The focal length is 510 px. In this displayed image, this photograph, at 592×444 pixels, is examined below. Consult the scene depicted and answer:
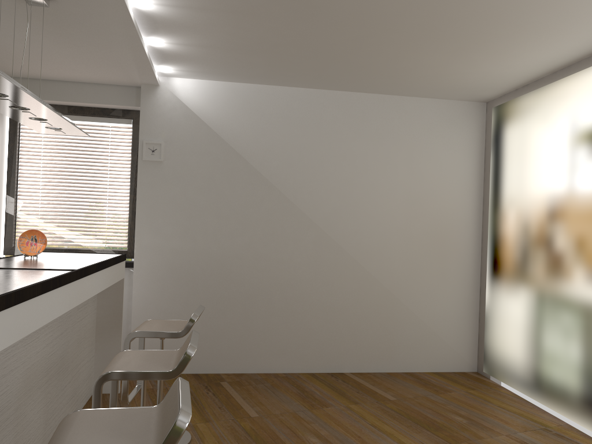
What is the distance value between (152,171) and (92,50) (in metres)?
1.24

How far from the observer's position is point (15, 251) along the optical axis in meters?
4.65

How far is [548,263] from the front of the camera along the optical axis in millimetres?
4140

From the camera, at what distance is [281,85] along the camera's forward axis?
16.1 ft

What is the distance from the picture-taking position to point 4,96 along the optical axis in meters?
2.50

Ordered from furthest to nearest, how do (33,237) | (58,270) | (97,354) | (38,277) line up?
1. (97,354)
2. (33,237)
3. (58,270)
4. (38,277)

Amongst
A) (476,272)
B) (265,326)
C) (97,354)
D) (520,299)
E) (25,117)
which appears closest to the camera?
(25,117)

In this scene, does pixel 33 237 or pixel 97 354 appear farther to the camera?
pixel 97 354

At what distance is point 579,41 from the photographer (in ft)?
11.5

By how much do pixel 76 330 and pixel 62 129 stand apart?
1370 millimetres

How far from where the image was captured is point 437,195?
16.9ft

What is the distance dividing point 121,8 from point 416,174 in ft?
10.4

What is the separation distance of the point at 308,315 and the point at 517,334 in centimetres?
189

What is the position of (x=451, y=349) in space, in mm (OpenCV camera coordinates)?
(1576, 1289, 5185)

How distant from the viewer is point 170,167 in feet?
15.6

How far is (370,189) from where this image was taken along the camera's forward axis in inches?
199

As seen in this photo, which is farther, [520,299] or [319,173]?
[319,173]

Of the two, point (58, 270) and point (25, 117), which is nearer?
point (58, 270)

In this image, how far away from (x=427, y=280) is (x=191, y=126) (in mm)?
2759

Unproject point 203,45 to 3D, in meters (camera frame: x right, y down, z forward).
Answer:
(-0.70, -1.34, 3.89)

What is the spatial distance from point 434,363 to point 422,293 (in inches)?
28.2

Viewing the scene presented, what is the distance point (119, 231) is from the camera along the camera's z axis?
196 inches

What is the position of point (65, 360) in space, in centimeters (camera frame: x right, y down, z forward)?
(-149, 90, 332)
